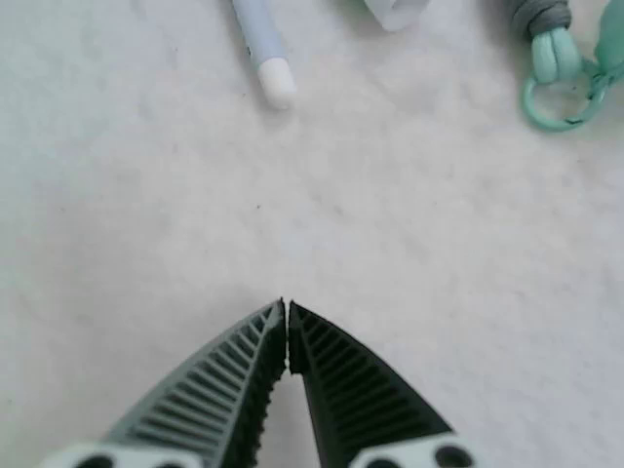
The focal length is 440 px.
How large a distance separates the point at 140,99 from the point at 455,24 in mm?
138

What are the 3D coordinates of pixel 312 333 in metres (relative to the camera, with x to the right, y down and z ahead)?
(0.000, 0.027, 0.116)

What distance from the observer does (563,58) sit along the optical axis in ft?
0.54

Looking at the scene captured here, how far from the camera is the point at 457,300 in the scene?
167mm

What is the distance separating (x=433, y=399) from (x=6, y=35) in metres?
0.25

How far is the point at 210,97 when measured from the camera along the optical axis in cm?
19.2

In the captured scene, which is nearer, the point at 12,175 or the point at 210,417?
the point at 210,417

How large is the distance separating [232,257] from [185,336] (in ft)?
0.12

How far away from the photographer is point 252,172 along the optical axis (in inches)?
7.30

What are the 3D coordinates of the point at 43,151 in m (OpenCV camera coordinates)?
(-0.122, -0.035, 0.200)

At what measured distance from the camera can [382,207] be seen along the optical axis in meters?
0.18

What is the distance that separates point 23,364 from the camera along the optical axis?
0.622ft

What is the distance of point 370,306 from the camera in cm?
17.0

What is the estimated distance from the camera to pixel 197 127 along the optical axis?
0.627ft

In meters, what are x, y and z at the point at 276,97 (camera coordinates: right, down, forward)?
(-0.015, -0.054, 0.180)

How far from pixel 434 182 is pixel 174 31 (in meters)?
0.13

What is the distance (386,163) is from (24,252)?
163 millimetres

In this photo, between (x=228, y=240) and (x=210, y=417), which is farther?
(x=228, y=240)

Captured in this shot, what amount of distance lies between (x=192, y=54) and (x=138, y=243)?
86 mm

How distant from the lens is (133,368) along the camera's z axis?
0.18 metres
